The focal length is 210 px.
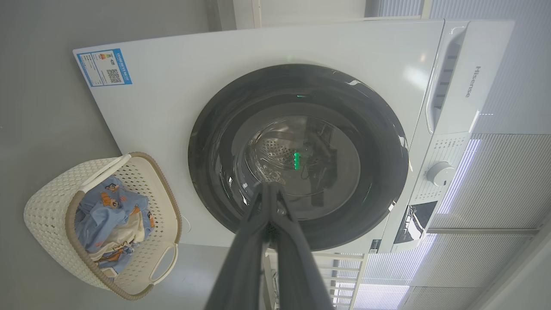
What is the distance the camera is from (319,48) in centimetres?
34.1

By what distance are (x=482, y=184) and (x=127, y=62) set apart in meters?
2.033

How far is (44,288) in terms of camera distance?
34.7 cm

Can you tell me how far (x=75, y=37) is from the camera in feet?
1.351

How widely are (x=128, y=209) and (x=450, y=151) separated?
0.640m

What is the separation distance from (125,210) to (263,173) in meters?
0.289

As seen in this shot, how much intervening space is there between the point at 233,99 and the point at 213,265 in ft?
3.290

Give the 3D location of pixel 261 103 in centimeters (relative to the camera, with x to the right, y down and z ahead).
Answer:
(-2.2, -8.2, 38.1)

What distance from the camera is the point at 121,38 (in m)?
0.527

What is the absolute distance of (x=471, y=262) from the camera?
5.769ft

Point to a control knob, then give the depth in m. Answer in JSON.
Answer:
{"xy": [440, 173], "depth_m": 0.428}

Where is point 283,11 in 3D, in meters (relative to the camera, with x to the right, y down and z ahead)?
(0.048, -0.671, 1.028)

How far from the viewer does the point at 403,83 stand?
1.137 feet

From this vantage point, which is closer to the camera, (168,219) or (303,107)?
(303,107)

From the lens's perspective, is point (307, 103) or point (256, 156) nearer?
point (307, 103)

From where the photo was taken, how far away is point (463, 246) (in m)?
1.671

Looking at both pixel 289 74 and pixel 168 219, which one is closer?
pixel 289 74

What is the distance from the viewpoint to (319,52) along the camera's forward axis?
34.4 centimetres
